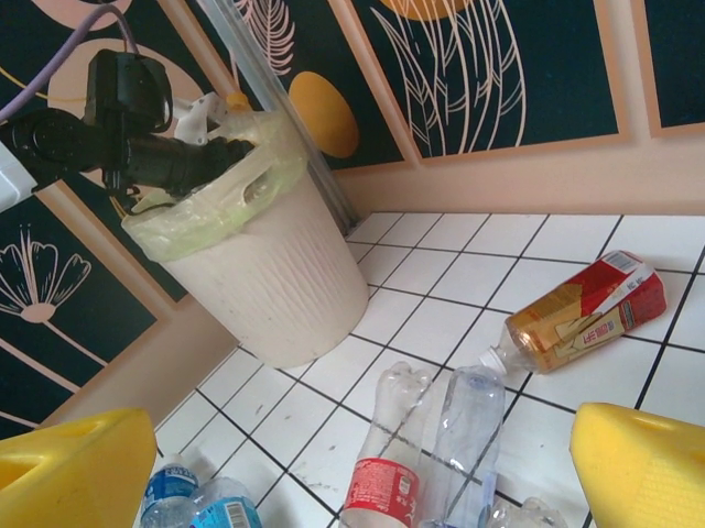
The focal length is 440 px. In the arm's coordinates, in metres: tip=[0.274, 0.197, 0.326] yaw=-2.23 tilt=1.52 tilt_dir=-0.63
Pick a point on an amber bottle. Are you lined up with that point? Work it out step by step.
Amber bottle: at (584, 314)
Going straight down, the gripper lands: below the picture
Error right in the picture ≈ 0.116 m
Error up in the picture ≈ 0.270 m
Picture right, in the arm's axes = (cos(yaw), sin(yaw)) = (cos(-2.23), sin(-2.23)) = (-0.612, -0.790)
Picture up, in the arm's axes = (-sin(yaw), cos(yaw)) = (0.790, -0.612)
Move = error right × picture right + error up × picture up = 0.116 × (-0.612, -0.790) + 0.270 × (0.790, -0.612) = (0.142, -0.257) m
New position = tip + move = (0.274, 0.197) + (0.142, -0.257) = (0.416, -0.060) m
Length of the move = √(0.142² + (-0.257)²) = 0.294 m
Lined up (within 0.02 m)? 0.294 ≥ 0.02, so no
